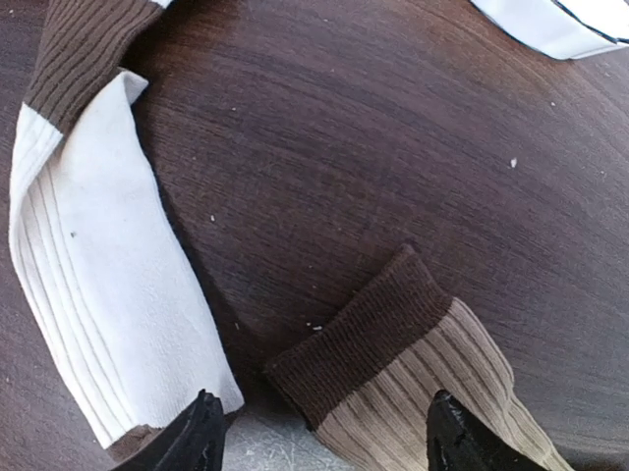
**Question:** Is the sock located at (364, 380) on the left or right of the gripper as seen in the photo?
**Answer:** Right

**Question:** Determine if the end effector, advanced 0.07 m along its pointing direction, would still be short of the dark brown cuff located at (403, 303).
**Answer:** No

**Question:** From the tips of the fingers, how far forward along the approach axis is the sock located at (364, 380)?
**Answer:** 0.022 m

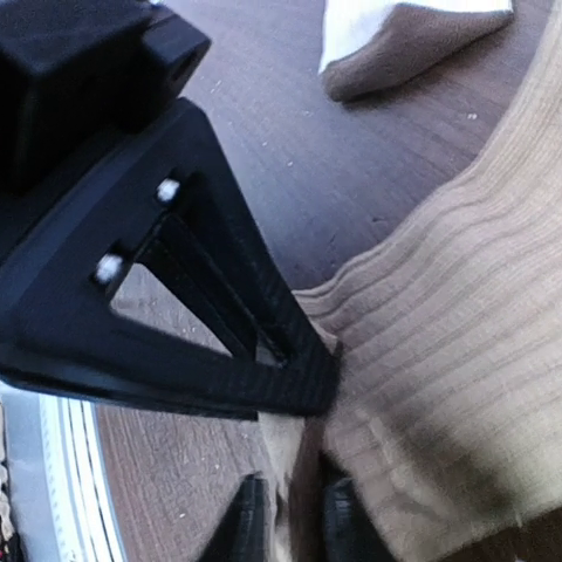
**Question:** Is the patched sock located at (378, 41) on the left or right of the gripper as seen in the photo?
**Answer:** Right

**Question:** Determine if the end effector, advanced 0.049 m along its pointing direction, would still be short of the patched sock located at (378, 41).
**Answer:** Yes

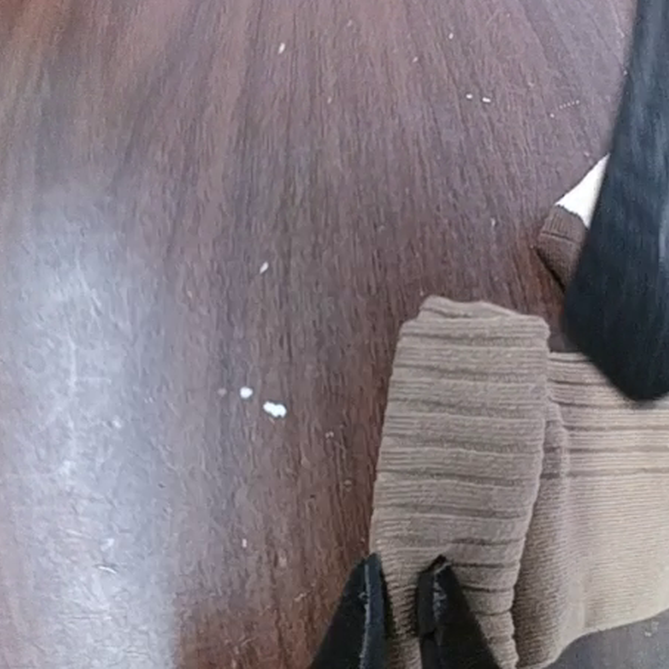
**Question:** Is the tan ribbed fabric sock located at (585, 510) on the left or right of the gripper as seen in the photo?
**Answer:** Right

**Question:** Determine if the end effector, advanced 0.059 m along its pointing direction, would still be short of the tan ribbed fabric sock located at (585, 510).
**Answer:** No

